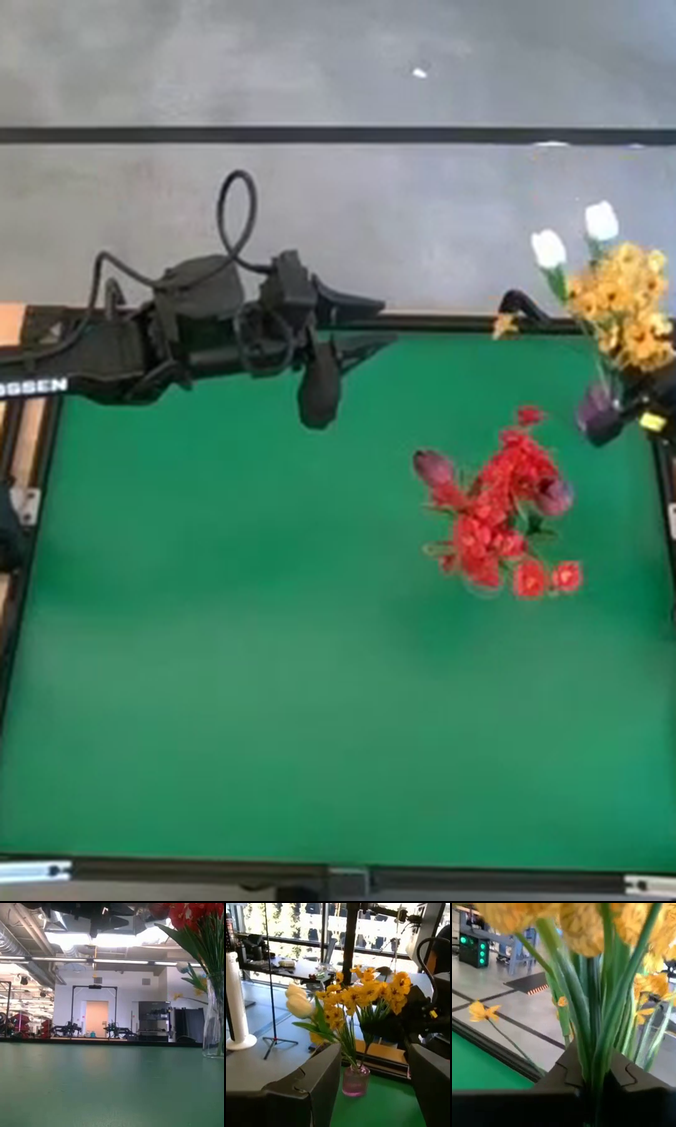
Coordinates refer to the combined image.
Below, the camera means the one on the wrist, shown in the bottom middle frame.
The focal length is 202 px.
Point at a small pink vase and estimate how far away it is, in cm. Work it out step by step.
Location: (355, 1080)
Endpoints: (353, 1096), (358, 1063)
Apparent size = √((358 − 353)² + (1096 − 1063)²) = 33 px
Real size ≈ 8.8 cm
Distance = focal length × real size ÷ apparent size = 202 × 8.8 ÷ 33 = 53.9 cm
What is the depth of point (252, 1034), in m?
2.180
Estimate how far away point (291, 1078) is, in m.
0.066
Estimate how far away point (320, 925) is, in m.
3.059
